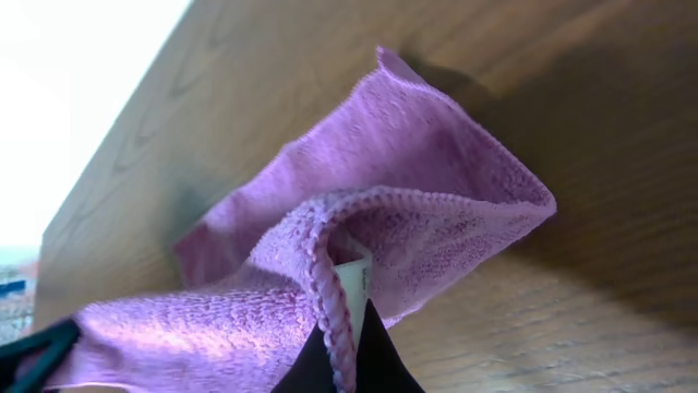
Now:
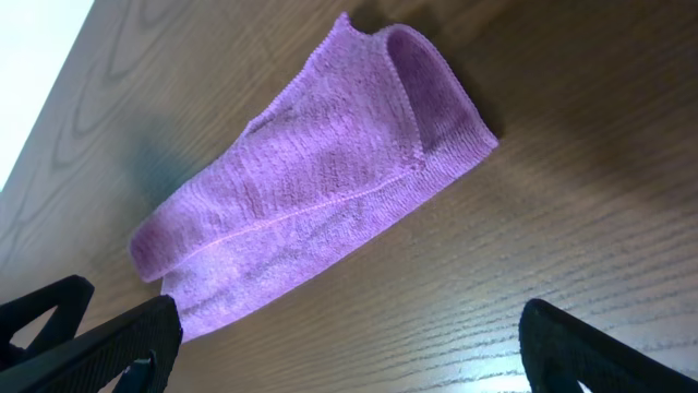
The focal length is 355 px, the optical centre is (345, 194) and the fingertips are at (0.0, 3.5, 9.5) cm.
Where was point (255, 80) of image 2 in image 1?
[300, 102]
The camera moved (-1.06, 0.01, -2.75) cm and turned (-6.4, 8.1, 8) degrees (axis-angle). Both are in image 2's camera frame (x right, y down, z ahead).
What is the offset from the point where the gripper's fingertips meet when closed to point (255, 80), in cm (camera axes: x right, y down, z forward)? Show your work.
In image 1: (300, 102)
Lens distortion: small
With the camera's turn undone = (300, 102) rotated by (6.4, -8.1, -8) degrees = (229, 66)
Shift in x = 229 - 255 = -26 px
Pixels from centre = 229 - 345 = -116 px
Depth = (focal length × move right - pixels from centre × move ahead) / shift = (355 × (-1.06) - (-116) × (-2.75)) / (-26) = (-376.3 - 319) / (-26) = -695.3 / (-26) = 26.7 cm
Right of the camera = (x - centre x) × depth / focal length = (255 - 345) × 26.7 / 355 = -6.8 cm
Down from the camera = (y - centre y) × depth / focal length = (80 - 194) × 26.7 / 355 = -8.6 cm
Offset = (right, down, depth) - fingertips = (-6.8, -8.6, 26.7) - (0.0, 3.5, 9.5) = (-6.8, -12.1, 17.2) cm
Would closing now pinch that exact spot? no
